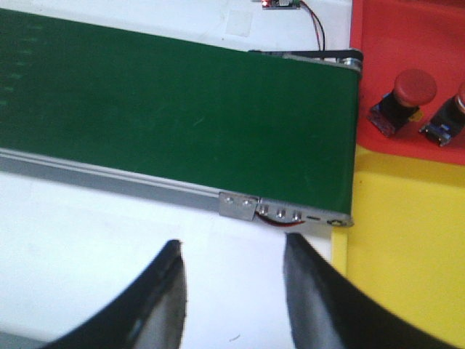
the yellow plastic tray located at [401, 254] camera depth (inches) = 13.8
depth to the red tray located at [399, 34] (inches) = 17.8
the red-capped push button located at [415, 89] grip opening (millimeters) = 37
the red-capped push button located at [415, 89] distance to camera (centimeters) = 32.8
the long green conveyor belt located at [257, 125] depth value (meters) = 0.322
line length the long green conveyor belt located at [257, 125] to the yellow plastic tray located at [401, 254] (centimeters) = 18.9
